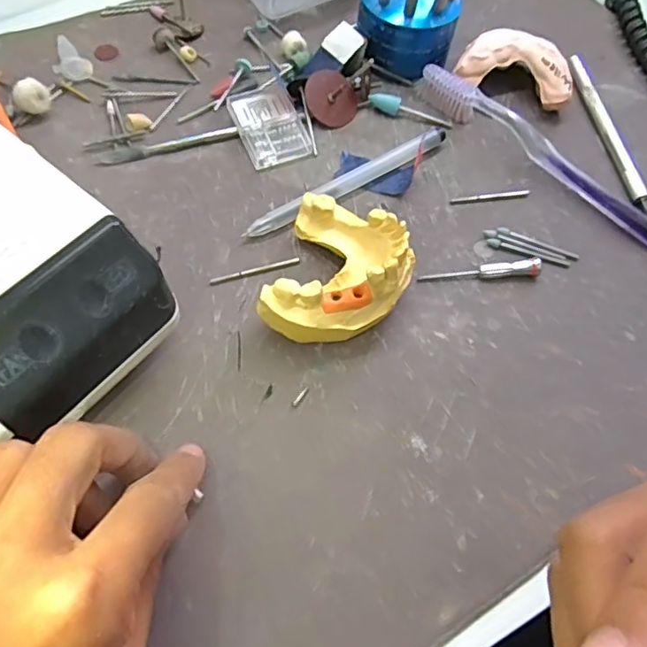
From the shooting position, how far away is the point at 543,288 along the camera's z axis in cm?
28.3

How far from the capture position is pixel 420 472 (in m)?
0.236

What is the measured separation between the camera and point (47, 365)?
0.190 meters

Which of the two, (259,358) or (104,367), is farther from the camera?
(259,358)

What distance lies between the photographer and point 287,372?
25.1cm

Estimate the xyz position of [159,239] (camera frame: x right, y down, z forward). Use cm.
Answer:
(-8.0, -4.1, 28.0)

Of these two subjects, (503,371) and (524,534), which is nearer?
(524,534)

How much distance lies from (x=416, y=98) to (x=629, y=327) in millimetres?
176

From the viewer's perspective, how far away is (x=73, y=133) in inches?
12.14

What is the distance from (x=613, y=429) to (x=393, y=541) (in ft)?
0.357

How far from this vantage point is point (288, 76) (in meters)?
0.337

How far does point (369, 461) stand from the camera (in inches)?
9.29

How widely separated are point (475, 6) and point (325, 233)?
23.6 centimetres

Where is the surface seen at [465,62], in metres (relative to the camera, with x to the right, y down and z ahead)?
(0.082, -0.151, 0.329)

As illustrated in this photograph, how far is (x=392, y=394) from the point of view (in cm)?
25.1

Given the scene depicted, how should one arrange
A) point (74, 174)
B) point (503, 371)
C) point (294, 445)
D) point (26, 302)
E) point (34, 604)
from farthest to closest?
point (74, 174)
point (503, 371)
point (294, 445)
point (26, 302)
point (34, 604)

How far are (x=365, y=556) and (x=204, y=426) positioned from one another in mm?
81

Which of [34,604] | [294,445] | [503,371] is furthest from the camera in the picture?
[503,371]

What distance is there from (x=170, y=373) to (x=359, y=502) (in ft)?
0.313

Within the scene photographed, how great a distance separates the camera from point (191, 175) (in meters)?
0.302

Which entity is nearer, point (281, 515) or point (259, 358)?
point (281, 515)

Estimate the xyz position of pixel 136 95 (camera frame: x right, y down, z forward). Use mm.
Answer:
(-106, -130, 322)

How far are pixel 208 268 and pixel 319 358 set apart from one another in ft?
0.229
